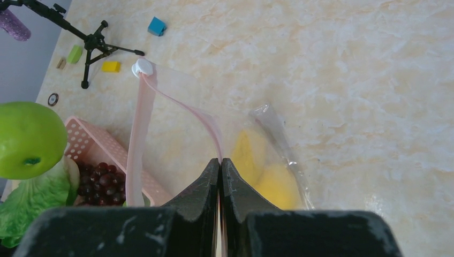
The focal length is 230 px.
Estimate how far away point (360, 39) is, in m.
0.39
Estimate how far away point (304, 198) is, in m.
0.36
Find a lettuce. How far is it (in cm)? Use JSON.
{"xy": [44, 192], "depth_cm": 39.4}
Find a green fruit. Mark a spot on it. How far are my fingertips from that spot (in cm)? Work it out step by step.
Where the fingertips would meet: at (220, 162), depth ≈ 14.9 cm
Green fruit: at (33, 134), depth ≈ 22.7 cm
Forward = object depth - fingertip depth = 22.7 - 14.9 = 7.8 cm
Right of the fingertips ≈ -18.8 cm
Down from the fingertips ≈ -1.6 cm
Total distance = √(forward² + right² + down²) = √(7.8² + (-18.8)² + (-1.6)²) = 20.4 cm
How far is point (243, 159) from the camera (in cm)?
40.9
